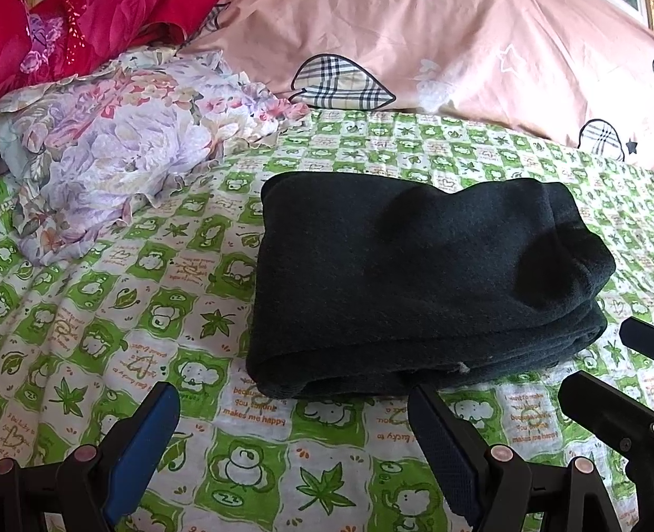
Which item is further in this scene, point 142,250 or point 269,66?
point 269,66

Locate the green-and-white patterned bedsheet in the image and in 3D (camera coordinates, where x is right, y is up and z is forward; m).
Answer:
[89,344], at (-0.160, -0.050, 0.173)

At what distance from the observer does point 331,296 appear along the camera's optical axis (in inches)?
5.91

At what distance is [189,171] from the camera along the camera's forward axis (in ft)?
1.22

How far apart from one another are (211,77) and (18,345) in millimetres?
449

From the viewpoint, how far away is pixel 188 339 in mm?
191

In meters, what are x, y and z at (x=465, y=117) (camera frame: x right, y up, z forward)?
(0.238, 0.253, 0.475)

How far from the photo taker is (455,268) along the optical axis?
0.581 ft

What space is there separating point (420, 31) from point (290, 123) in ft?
0.92

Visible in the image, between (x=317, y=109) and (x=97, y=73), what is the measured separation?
36.4 centimetres

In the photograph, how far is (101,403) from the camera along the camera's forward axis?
143 mm

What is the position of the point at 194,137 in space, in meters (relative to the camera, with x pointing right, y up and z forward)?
(-0.168, 0.172, 0.378)

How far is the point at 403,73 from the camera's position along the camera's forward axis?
47.0 centimetres

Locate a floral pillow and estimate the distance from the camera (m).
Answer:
[116, 154], 0.291 m

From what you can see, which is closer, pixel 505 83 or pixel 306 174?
pixel 306 174

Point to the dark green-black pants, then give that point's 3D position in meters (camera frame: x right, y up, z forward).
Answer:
(421, 280), at (0.051, -0.007, 0.170)

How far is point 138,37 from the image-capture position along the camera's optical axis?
385 mm

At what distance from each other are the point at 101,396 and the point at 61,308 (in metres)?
0.10

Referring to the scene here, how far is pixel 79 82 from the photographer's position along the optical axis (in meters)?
0.27

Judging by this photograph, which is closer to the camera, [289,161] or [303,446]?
[303,446]
